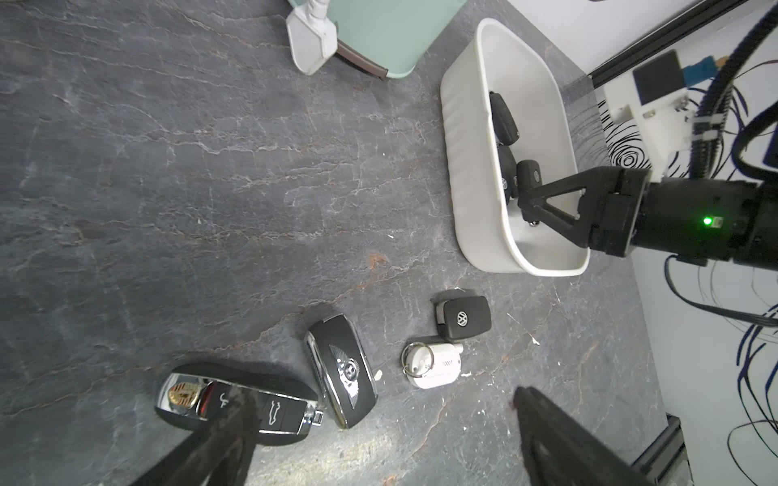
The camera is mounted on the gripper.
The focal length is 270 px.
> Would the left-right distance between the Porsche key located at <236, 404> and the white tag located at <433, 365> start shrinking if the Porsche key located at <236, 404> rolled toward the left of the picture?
No.
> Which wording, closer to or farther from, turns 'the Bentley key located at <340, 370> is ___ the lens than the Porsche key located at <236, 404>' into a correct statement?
Farther from.
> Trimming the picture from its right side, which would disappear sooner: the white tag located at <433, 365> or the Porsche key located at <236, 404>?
The white tag.
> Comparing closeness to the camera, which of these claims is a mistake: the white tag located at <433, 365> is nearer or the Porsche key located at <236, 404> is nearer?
The white tag is nearer.
